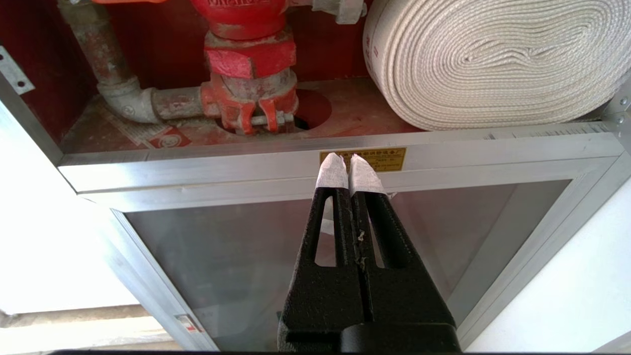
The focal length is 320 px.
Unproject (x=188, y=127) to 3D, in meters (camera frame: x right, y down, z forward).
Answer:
(-0.152, -0.059, 0.394)

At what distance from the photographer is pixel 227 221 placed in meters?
0.414

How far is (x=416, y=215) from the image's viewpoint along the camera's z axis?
0.434 m

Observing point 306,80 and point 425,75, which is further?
point 306,80

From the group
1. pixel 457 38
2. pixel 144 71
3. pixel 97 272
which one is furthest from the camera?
pixel 97 272

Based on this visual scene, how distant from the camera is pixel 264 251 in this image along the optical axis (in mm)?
472

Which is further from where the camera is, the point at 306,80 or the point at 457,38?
the point at 306,80

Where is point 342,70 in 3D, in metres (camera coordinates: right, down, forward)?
(0.037, -0.147, 0.448)

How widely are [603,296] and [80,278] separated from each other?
113.7 centimetres

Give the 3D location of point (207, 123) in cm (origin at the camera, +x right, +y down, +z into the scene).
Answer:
(-13.2, -6.6, 40.0)

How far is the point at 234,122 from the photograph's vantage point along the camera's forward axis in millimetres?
368

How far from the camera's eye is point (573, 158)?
1.224 ft

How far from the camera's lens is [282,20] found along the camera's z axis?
0.314 meters

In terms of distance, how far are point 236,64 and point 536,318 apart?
2.229 ft

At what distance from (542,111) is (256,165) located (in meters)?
0.323

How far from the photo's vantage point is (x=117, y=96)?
355 millimetres

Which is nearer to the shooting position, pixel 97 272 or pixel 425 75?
pixel 425 75

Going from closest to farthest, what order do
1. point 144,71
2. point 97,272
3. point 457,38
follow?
point 457,38, point 144,71, point 97,272

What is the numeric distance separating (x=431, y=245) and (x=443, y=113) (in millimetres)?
224

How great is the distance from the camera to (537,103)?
355 millimetres

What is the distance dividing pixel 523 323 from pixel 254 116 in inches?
26.09

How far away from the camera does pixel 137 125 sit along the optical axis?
0.391 meters

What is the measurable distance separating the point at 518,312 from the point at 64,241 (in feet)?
3.343
